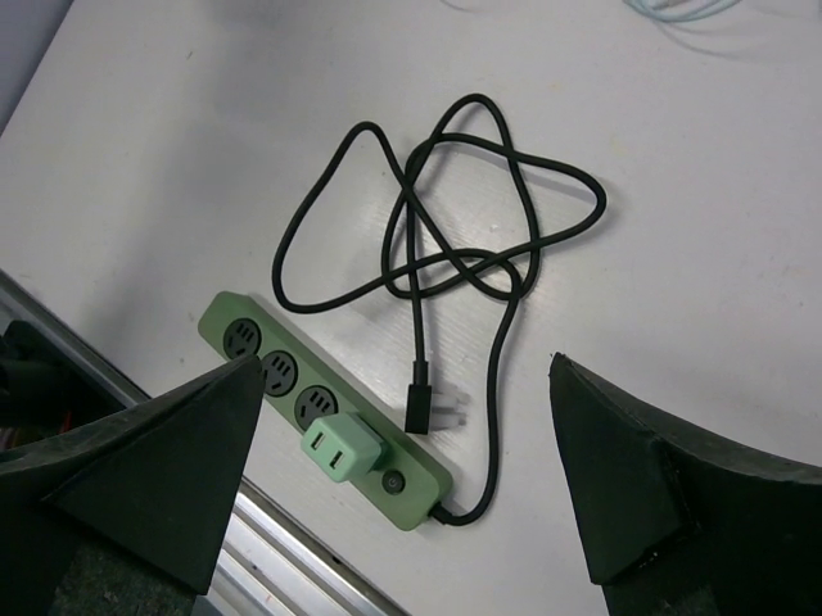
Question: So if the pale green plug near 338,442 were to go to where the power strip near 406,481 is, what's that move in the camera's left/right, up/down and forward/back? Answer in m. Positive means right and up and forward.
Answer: [+0.042, -0.036, +0.032]

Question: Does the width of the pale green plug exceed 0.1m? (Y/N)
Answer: N

